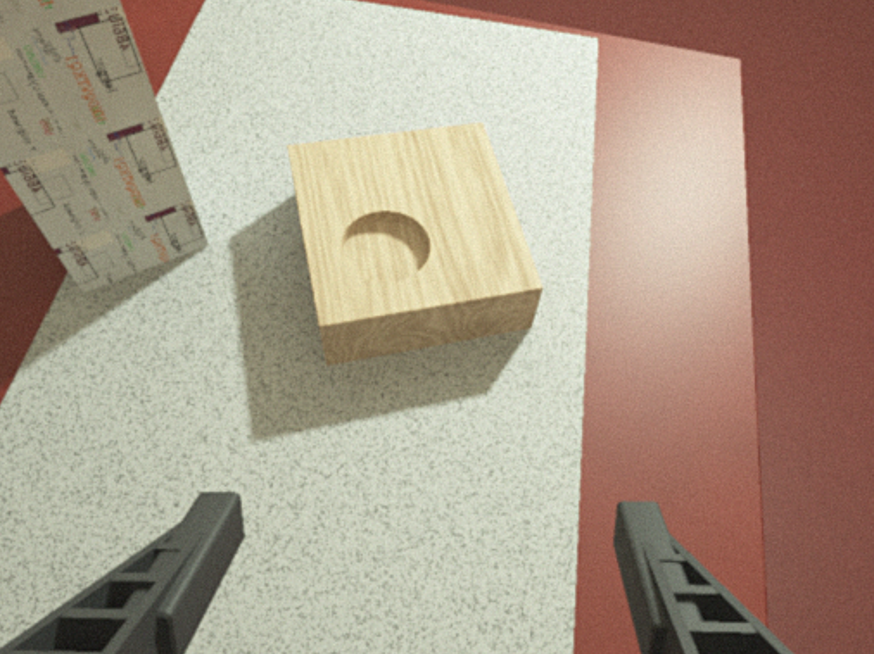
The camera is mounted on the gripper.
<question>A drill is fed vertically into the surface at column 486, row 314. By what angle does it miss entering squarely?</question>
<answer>90°</answer>
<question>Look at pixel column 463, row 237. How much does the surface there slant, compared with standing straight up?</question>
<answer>90°</answer>
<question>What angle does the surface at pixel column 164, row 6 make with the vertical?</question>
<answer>90°</answer>
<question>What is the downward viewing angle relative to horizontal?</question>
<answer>59°</answer>
